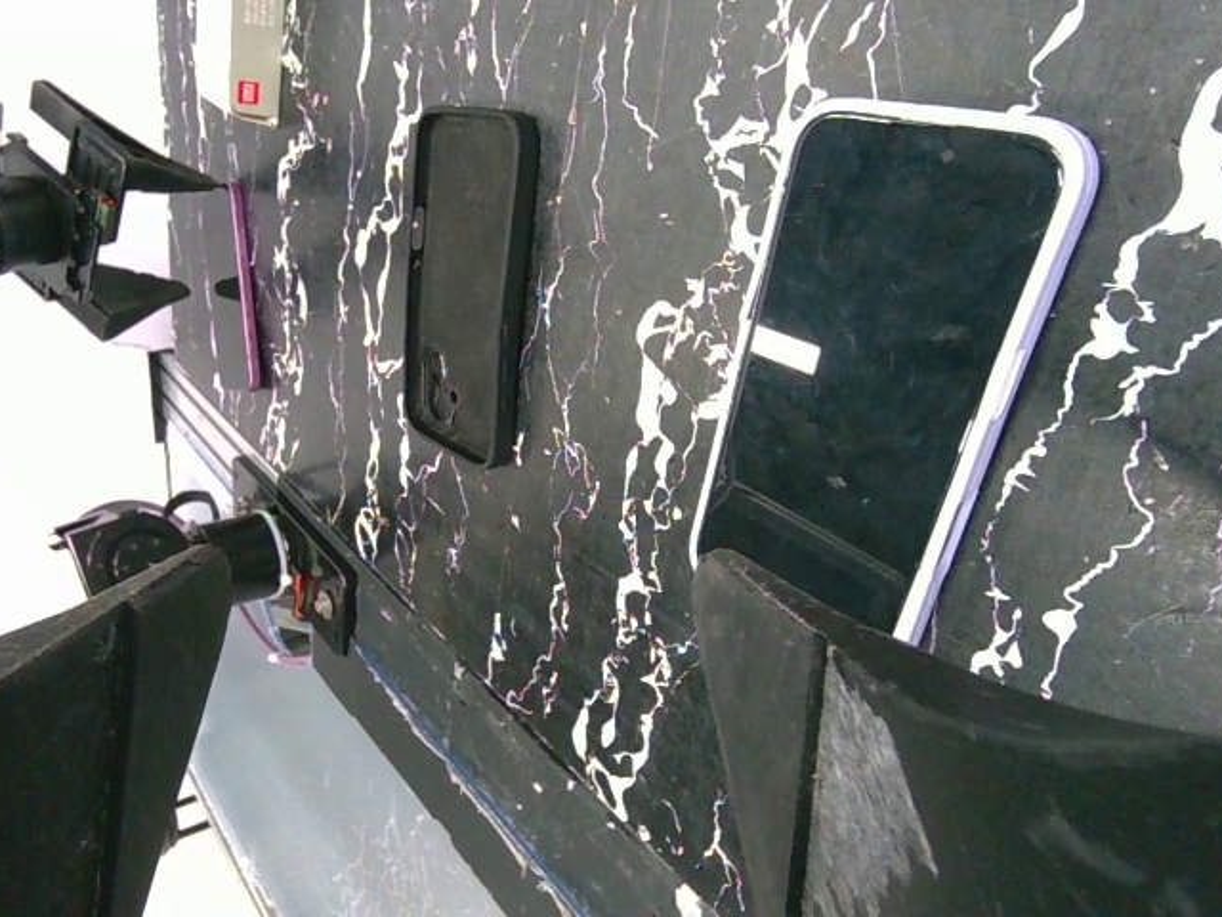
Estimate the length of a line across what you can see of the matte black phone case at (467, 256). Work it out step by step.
True size ~ 15.3 cm
Endpoints: (454, 451), (478, 110)
Apparent size = sqrt((478 - 454)**2 + (451 - 110)**2) = 342 px
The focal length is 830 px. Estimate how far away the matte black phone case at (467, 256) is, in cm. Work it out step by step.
Distance from the camera = focal length * true size / apparent size = 830 * 15.3 / 342 = 37.1 cm
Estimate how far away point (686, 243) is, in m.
0.272
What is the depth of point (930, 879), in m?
0.070
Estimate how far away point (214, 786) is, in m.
0.946
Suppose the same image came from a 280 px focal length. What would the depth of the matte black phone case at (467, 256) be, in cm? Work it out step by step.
Distance from the camera = focal length * true size / apparent size = 280 * 15.3 / 342 = 12.5 cm
